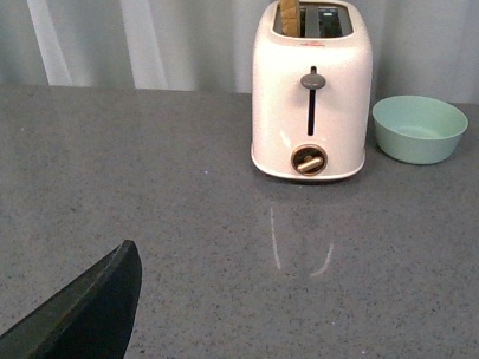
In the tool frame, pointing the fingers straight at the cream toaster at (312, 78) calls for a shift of 21 mm to the right and 91 mm down.
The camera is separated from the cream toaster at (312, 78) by 459 mm.
